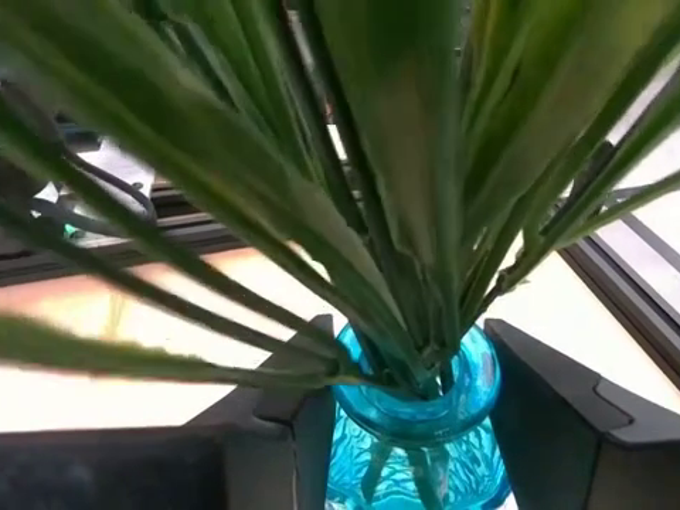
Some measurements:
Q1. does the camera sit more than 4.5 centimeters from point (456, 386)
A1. Yes.

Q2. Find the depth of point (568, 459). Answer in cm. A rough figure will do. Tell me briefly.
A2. The camera is 6 centimeters from point (568, 459).

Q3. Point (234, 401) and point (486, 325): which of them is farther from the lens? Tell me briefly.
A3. The more distant is point (486, 325).

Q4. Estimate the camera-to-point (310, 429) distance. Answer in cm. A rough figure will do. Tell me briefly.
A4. Roughly 7 centimeters from the viewpoint.

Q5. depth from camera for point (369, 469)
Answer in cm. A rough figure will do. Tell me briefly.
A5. The depth is 9 centimeters.

